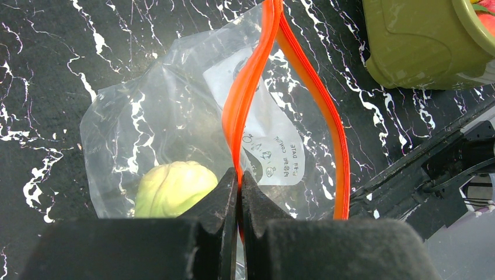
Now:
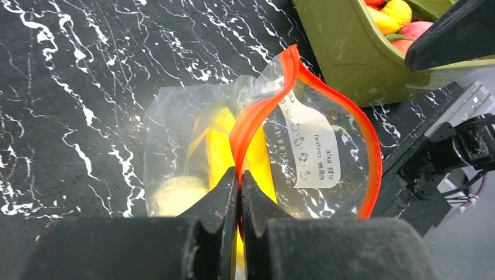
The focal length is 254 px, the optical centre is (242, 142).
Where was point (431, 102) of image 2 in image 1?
[476, 96]
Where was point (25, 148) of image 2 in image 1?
[23, 67]
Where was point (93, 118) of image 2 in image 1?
[104, 46]
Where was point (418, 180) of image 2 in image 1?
[441, 177]
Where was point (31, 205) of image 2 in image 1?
[27, 133]
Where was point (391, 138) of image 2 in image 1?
[425, 128]
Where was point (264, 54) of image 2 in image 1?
[308, 6]
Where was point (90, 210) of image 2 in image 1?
[92, 150]
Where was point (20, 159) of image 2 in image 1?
[17, 79]
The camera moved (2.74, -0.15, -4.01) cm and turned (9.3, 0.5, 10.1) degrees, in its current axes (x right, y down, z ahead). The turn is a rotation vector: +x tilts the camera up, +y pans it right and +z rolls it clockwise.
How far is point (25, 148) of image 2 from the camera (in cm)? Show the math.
Match in image 1: (23, 67)
Lens distortion: small
With the camera's turn undone = (23, 67) rotated by (-9.3, -0.5, -10.1) degrees = (18, 148)
Shift in x = 18 - 25 = -7 px, too small to triangulate
Depth ≈ 33.2 cm
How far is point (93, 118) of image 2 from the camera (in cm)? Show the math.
Match in image 1: (104, 46)
Lens distortion: small
With the camera's turn undone = (104, 46) rotated by (-9.3, -0.5, -10.1) degrees = (96, 115)
Shift in x = 96 - 93 = 3 px, too small to triangulate
Depth ≈ 36.8 cm
